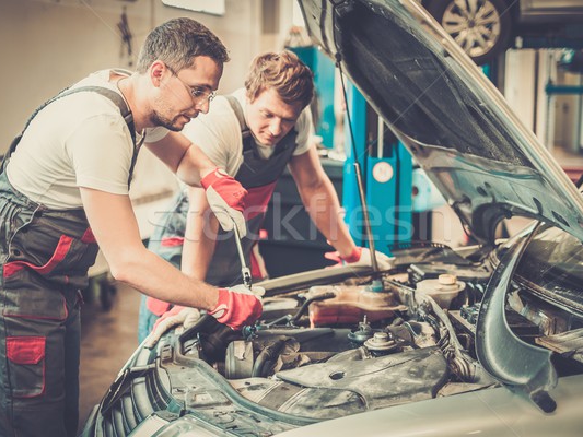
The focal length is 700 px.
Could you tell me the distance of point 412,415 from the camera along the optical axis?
1.43 metres

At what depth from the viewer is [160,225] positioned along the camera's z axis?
124 inches

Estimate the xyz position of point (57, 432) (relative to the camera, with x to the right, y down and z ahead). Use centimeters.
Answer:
(-70, 64, 210)

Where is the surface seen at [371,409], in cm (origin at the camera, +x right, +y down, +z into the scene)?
(17, 41, 152)

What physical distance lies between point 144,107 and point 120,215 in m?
0.35

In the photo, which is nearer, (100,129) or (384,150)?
(100,129)

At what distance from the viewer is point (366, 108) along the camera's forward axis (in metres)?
4.14

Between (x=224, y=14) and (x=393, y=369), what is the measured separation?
19.4 feet

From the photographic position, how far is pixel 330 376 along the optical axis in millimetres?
1692

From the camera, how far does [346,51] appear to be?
89.5 inches

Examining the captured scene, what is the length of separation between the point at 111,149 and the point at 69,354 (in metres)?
0.80

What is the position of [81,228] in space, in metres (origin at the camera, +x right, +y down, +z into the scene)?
(-0.61, 0.03, 2.05)

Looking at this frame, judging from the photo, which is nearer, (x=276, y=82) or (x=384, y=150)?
(x=276, y=82)

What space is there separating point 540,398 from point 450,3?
3.09 metres

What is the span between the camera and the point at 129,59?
543 centimetres

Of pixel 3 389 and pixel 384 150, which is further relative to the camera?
pixel 384 150

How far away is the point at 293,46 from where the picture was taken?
23.5 ft

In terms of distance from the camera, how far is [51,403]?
2082 mm

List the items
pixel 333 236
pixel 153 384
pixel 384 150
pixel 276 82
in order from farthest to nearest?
1. pixel 384 150
2. pixel 333 236
3. pixel 276 82
4. pixel 153 384

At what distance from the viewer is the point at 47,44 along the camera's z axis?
4.63 metres

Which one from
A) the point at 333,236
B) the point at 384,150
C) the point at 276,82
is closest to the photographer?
the point at 276,82

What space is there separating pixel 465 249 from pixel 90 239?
4.84 feet

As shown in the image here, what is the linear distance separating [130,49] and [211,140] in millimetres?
3125
